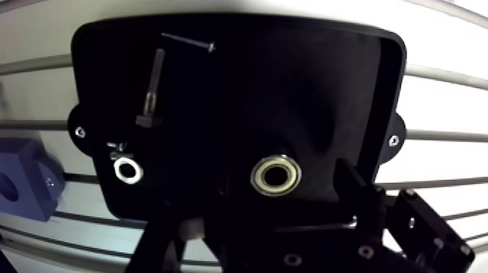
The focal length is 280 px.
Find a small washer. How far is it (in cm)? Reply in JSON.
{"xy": [128, 170], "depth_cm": 19.5}
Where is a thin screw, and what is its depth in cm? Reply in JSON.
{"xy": [189, 41], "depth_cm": 14.8}
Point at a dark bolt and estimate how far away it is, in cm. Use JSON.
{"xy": [152, 87], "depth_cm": 15.5}
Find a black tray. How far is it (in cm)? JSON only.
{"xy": [290, 87], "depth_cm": 16.4}
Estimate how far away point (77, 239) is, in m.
0.252
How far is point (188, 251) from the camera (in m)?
0.249
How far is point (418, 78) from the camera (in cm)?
16.1
